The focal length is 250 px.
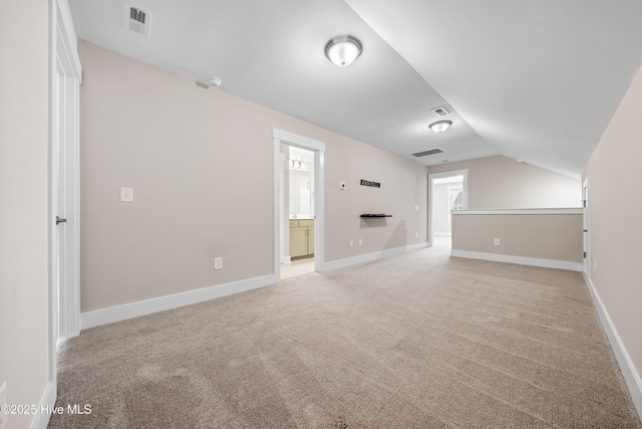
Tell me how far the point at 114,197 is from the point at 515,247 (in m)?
6.02

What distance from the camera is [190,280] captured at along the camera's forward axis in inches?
101

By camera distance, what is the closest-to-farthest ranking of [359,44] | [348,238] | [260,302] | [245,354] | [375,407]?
[375,407] → [245,354] → [359,44] → [260,302] → [348,238]

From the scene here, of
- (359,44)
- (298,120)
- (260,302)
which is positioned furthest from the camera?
(298,120)

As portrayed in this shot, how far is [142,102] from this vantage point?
2.29 m

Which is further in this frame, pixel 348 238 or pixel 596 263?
pixel 348 238

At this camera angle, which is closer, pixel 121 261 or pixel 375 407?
pixel 375 407

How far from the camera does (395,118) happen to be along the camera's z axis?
355cm

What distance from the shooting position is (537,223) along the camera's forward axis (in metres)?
4.43

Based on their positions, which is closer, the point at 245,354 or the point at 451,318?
the point at 245,354

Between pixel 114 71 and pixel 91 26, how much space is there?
354 millimetres

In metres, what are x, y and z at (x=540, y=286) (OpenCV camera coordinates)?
(2.77, 0.91, 3.13)

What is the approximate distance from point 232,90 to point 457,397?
325cm

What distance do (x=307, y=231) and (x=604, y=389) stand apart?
439cm

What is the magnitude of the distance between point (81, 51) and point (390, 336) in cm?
333

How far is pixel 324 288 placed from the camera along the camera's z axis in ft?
10.0

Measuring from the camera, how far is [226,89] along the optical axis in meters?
2.77

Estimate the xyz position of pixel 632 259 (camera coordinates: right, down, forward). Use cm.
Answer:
(173, 25, 138)

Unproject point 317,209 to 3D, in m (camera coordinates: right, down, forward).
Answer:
(-0.06, -0.08, 3.96)

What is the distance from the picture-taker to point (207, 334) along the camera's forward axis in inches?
75.3

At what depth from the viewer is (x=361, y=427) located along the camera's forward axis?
106 centimetres

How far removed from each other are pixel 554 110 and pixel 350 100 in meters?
1.98

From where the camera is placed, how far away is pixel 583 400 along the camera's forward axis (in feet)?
4.00
